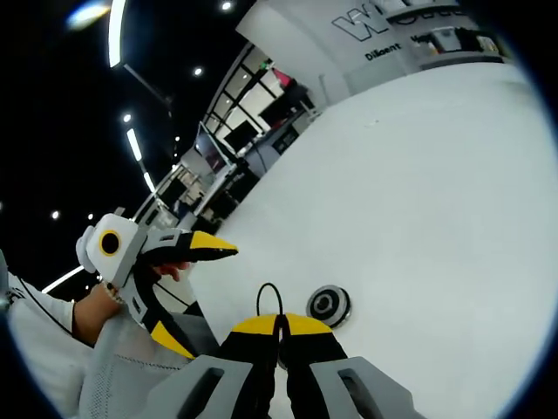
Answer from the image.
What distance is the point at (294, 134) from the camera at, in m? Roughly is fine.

Roughly 2.10 m from the viewpoint.

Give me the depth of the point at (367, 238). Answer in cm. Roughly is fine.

20 cm from the camera.

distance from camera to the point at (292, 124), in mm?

The point at (292, 124) sits about 2057 mm away.

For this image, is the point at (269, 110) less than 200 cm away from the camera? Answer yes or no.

no

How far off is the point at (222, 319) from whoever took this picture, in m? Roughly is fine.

It's roughly 0.27 m from the lens.

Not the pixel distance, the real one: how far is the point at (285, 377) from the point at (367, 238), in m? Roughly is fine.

Roughly 0.18 m.

